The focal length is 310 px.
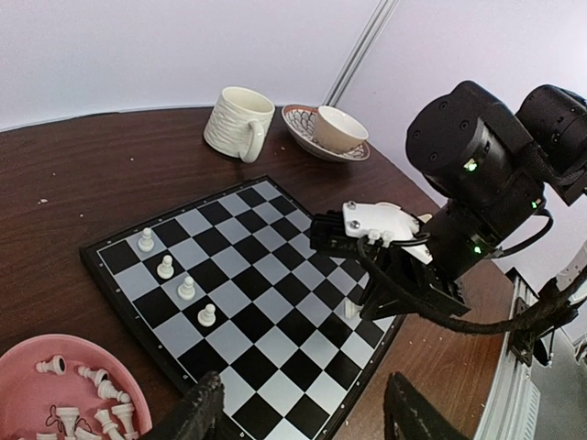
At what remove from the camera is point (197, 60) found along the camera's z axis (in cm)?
50.1

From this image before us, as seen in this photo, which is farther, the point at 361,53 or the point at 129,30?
the point at 361,53

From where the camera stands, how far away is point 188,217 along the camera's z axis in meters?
0.331

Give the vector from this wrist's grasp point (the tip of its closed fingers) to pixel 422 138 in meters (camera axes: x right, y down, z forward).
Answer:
(0.076, -0.111, 0.089)

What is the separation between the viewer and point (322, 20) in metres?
0.622

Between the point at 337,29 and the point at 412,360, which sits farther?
the point at 337,29

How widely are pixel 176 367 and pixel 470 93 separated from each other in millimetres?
286

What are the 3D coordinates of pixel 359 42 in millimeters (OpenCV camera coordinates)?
(167, -537, 768)

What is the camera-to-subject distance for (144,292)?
0.246m

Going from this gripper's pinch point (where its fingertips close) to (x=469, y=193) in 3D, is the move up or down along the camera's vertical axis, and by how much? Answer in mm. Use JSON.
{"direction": "up", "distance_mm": 75}

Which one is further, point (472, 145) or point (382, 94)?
point (382, 94)

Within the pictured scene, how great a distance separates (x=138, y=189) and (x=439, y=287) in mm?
347

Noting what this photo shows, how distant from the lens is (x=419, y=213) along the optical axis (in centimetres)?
63.3

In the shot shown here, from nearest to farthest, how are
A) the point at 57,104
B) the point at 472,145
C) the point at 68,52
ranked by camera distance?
the point at 472,145, the point at 68,52, the point at 57,104

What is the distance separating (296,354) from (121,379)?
15.7 cm

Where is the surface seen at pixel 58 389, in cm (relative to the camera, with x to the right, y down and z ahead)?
(-18.2, 11.9, 15.9)

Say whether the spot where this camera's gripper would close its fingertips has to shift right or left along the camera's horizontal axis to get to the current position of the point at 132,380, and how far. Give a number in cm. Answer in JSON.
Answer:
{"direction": "left", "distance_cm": 11.7}

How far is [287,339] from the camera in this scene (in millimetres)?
280

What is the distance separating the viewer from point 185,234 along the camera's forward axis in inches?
12.34

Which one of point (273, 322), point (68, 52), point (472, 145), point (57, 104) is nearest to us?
point (472, 145)

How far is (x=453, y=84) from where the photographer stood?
65.8cm

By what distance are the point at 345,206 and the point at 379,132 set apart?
2.211ft

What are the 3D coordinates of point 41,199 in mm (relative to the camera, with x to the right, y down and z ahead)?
(-298, -34, 265)

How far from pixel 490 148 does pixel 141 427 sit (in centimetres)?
28.8

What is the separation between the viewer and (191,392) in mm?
77

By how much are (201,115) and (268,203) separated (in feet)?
0.845

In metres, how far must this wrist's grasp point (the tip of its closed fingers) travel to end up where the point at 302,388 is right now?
0.180
